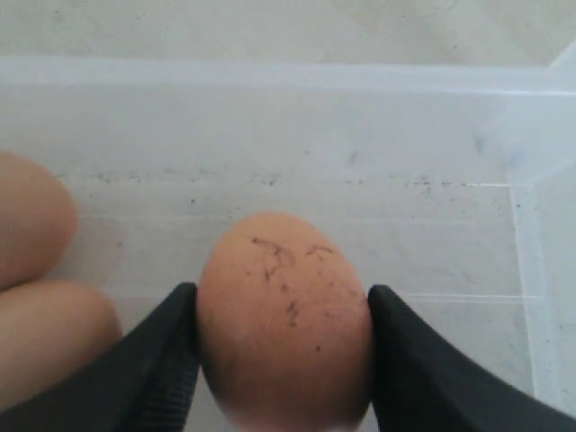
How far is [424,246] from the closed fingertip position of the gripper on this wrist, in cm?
5.6

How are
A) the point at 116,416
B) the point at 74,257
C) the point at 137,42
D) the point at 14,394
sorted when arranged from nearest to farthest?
the point at 116,416 < the point at 14,394 < the point at 74,257 < the point at 137,42

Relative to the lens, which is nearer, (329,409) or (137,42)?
(329,409)

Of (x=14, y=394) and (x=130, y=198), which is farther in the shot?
(x=130, y=198)

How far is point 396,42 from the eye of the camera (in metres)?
0.171

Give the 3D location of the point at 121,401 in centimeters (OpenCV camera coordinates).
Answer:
(-2.5, 3.1, 6.7)

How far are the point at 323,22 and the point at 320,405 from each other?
0.451ft

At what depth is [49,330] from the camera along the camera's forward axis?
9.4 cm

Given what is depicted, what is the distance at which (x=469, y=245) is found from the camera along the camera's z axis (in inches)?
5.86

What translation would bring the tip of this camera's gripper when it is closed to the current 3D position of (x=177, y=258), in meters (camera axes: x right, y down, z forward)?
(-0.034, -0.012, 0.022)

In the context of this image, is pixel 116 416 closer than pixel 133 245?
Yes

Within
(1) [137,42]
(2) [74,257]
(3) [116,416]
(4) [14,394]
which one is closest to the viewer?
(3) [116,416]

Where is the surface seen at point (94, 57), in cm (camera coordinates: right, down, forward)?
(-7.0, -5.1, 16.2)

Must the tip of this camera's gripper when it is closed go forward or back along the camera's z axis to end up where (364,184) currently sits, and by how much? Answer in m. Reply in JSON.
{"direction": "forward", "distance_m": 0.033}

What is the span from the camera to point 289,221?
4.19 inches

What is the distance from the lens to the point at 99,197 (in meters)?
0.147

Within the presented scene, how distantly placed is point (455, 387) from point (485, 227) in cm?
9.0

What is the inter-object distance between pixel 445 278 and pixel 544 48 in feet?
0.332

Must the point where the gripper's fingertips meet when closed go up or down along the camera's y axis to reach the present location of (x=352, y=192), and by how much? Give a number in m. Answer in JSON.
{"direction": "up", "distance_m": 0.034}

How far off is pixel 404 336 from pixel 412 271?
5.8 cm

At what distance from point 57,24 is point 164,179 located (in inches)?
2.96

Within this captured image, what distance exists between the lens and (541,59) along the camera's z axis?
0.564 ft

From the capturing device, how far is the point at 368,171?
153 millimetres

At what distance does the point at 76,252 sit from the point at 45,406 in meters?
0.083

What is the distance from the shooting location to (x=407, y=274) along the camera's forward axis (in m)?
0.145

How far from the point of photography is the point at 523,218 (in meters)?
0.152

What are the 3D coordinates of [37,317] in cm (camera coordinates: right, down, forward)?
(-5.3, 2.5, 9.5)
